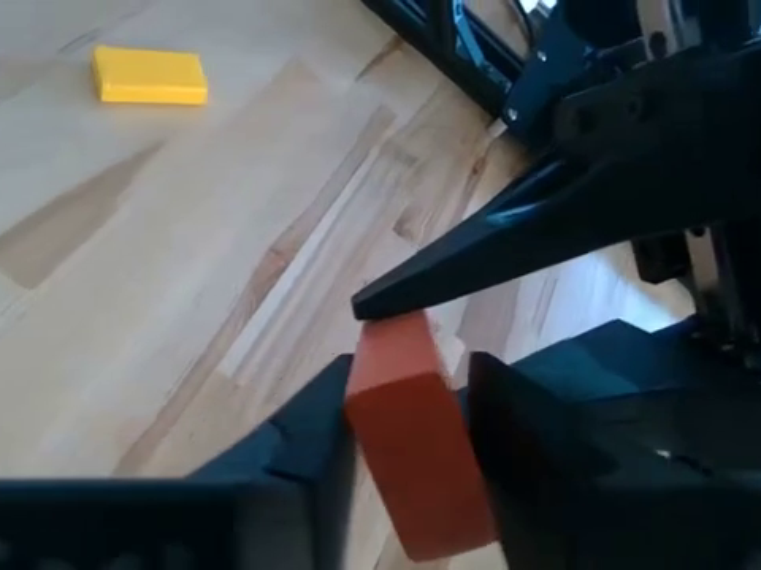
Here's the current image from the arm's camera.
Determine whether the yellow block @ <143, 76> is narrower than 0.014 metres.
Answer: nope
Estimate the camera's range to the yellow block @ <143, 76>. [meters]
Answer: 0.304 metres
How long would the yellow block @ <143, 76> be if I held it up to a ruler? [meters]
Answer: 0.063 metres
